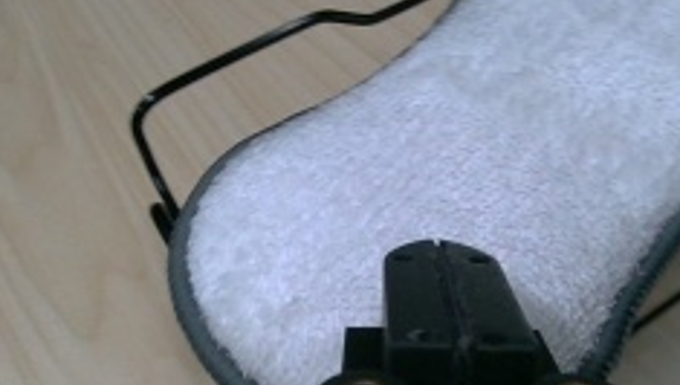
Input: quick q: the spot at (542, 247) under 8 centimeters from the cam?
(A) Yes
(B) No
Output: B
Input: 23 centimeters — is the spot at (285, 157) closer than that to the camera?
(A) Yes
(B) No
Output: A
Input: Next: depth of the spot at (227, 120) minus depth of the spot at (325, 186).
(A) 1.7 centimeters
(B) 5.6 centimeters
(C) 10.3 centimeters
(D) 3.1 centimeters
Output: C
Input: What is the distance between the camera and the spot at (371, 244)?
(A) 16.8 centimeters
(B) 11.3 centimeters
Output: B
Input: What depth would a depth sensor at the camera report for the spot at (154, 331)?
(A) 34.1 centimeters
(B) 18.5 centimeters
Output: B
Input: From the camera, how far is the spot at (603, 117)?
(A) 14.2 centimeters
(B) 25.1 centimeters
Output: A
